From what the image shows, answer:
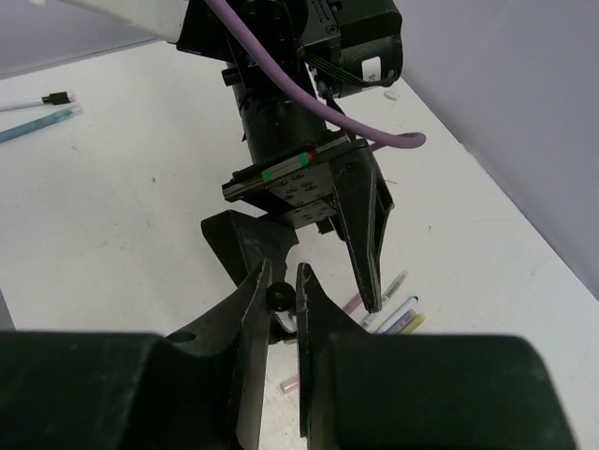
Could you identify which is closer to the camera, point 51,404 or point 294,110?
point 51,404

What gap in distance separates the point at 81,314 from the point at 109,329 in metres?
0.037

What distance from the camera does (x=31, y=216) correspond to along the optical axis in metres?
0.454

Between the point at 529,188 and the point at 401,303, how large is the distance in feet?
1.007

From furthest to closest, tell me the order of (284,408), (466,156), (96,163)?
(466,156) → (96,163) → (284,408)

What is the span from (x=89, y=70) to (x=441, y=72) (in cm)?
58.3

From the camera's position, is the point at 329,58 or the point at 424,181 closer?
the point at 329,58

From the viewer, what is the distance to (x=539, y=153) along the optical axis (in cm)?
55.8

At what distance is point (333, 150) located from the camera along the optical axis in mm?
196

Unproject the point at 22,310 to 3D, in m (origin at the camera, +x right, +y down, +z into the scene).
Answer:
(-0.311, 0.090, 0.407)

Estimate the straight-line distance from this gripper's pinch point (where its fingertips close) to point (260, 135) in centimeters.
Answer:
11.5

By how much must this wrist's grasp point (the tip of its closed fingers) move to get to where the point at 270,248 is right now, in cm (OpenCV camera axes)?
(-1.2, -0.5, 8.0)

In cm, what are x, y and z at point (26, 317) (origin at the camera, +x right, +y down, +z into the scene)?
(-30.5, 9.7, 40.5)

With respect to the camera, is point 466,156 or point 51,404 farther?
point 466,156

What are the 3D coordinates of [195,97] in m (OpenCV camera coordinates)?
(-0.167, -0.211, 0.582)

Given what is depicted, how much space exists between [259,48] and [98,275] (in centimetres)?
36.6

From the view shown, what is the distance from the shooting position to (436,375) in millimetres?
33

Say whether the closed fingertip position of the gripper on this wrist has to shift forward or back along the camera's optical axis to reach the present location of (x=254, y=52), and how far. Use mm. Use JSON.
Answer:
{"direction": "forward", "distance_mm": 40}

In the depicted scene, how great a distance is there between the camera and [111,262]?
0.449m

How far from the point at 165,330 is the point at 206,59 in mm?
452

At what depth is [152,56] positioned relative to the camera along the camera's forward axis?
60.3cm

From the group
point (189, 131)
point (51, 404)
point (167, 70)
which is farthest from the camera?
point (167, 70)

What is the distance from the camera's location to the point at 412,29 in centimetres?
65.1

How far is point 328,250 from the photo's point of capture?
512mm

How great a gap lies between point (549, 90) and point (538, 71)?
0.100ft

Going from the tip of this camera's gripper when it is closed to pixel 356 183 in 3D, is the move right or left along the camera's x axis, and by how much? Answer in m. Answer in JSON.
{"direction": "right", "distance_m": 0.035}

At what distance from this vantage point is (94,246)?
17.86 inches
